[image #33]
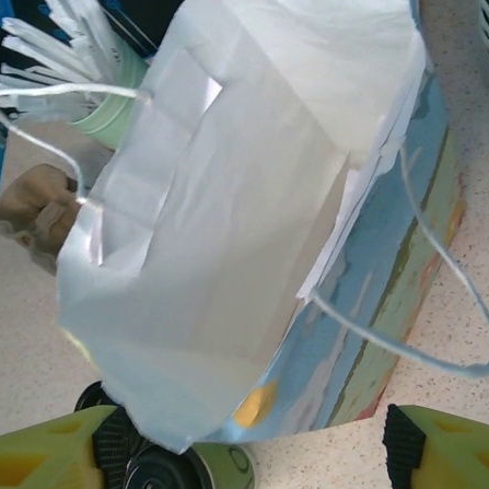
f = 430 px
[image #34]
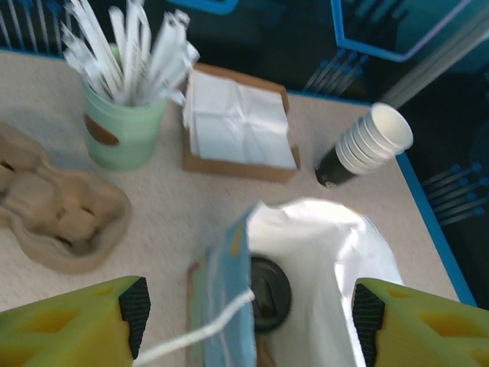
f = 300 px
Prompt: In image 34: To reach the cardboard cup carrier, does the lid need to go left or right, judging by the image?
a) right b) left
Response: b) left

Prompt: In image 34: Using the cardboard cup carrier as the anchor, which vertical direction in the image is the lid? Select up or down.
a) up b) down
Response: b) down

